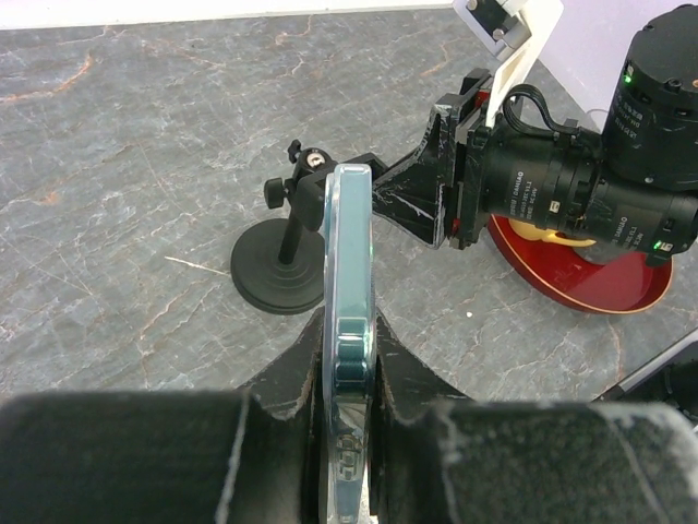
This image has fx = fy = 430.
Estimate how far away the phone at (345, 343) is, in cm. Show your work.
Actual span ≈ 1.2 cm
Opposite edges: (322, 343), (375, 343)
Apparent span = 375 - 322 = 53 px
Depth = focal length · actual span / apparent span = 430 · 1.2 / 53 = 9.7 cm
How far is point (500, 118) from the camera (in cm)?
24.4
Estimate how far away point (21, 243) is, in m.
0.408
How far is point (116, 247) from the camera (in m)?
0.431
